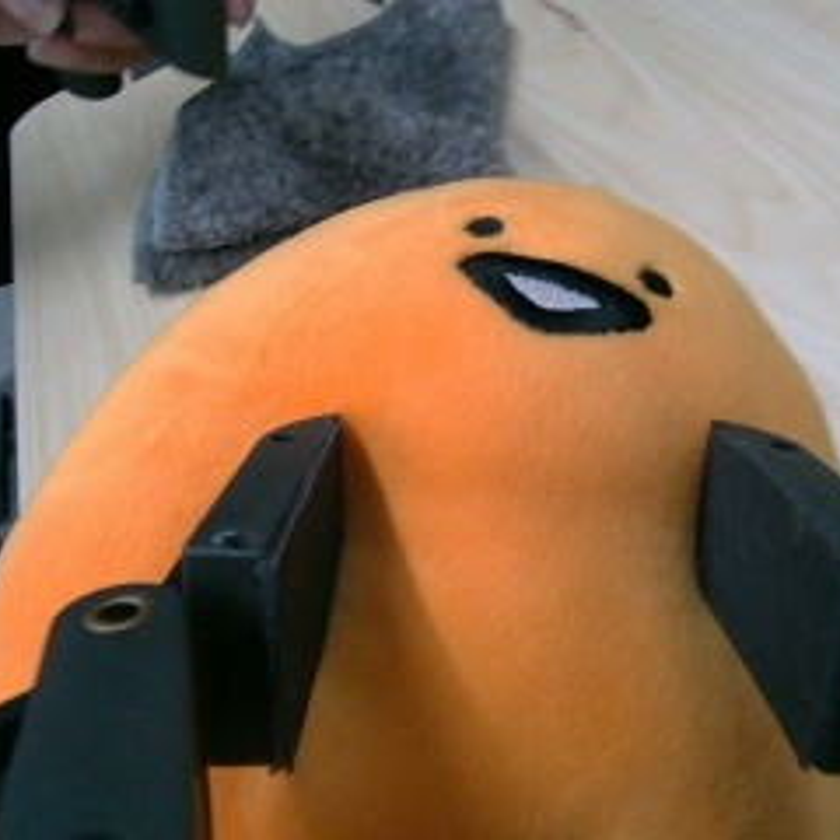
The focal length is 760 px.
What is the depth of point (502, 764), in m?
0.088
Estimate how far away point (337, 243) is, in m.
0.129
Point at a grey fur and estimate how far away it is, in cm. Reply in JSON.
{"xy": [341, 120], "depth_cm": 25.2}
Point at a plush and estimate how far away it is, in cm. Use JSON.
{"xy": [526, 341], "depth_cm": 10.8}
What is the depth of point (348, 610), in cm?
9.5
